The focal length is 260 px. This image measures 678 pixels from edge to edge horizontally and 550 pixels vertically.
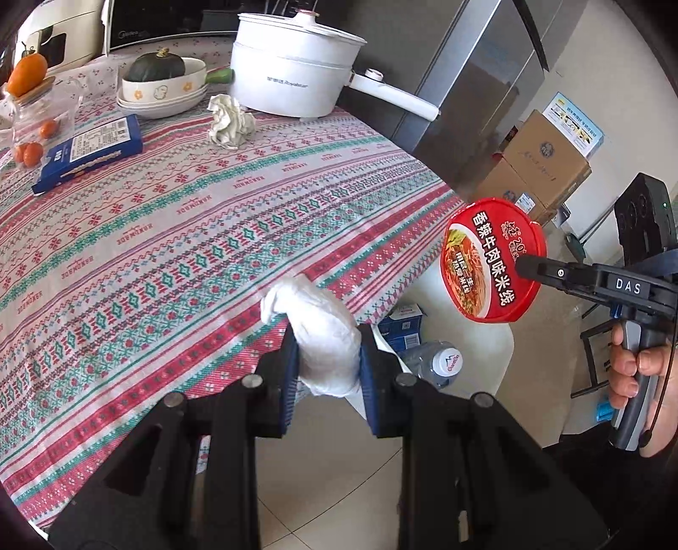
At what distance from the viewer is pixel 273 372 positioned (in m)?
0.08

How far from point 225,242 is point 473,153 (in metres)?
1.03

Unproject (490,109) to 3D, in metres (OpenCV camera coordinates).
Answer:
(0.530, -0.512, 0.615)

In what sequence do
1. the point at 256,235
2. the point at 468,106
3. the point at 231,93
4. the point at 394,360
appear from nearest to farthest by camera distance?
the point at 394,360 < the point at 256,235 < the point at 231,93 < the point at 468,106

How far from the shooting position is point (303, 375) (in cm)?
10.9

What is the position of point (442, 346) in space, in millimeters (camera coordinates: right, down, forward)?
(130, 91, 267)

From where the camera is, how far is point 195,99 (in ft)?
1.04

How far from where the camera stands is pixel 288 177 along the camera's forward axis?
30.8cm

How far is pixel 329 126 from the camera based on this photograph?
0.43 meters

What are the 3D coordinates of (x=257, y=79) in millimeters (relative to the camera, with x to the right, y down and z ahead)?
(-111, -296, 324)

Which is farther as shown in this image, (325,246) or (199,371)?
(325,246)

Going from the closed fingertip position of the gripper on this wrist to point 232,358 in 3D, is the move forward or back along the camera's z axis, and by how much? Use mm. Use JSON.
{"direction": "forward", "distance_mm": 44}

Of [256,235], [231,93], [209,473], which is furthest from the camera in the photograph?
[231,93]

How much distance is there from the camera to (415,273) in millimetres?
282

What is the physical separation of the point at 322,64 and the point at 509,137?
1.25m

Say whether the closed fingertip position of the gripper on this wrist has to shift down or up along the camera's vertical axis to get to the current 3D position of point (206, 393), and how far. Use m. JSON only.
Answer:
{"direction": "down", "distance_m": 0.056}

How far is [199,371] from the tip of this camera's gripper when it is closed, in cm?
10.6

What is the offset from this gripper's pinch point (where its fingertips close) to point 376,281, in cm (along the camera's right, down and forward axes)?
(4.8, -1.9, 12.4)

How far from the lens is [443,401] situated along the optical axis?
0.215ft

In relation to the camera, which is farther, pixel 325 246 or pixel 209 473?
pixel 325 246

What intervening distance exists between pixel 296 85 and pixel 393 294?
0.34 meters

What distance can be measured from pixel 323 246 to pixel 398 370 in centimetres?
18.8

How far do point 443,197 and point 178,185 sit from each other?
1.318 ft

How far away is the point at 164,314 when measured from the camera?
17.4 centimetres

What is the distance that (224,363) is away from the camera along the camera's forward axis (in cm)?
17.1

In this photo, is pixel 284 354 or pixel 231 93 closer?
pixel 284 354

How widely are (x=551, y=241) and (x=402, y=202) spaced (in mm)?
1925
